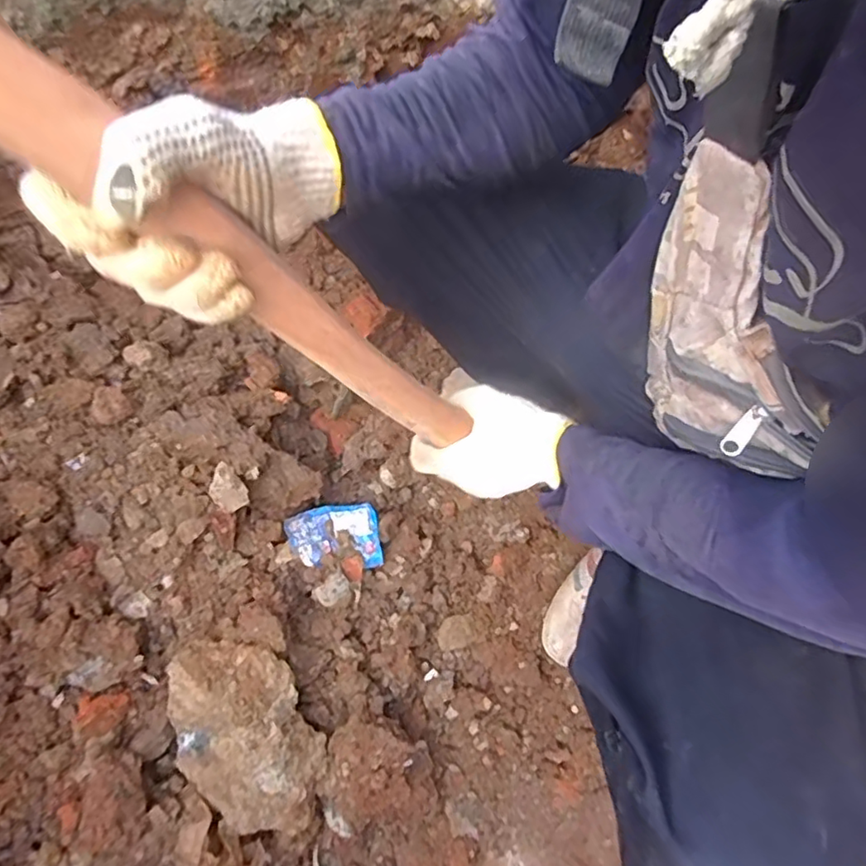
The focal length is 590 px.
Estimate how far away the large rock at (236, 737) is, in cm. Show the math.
Endpoints: (242, 642), (242, 835)
Real size ≈ 17.2 cm
Size in pixels = 835 − 642 = 193 px
Depth = focal length × real size / size in pixels = 590 × 17.2 / 193 = 52.6 cm
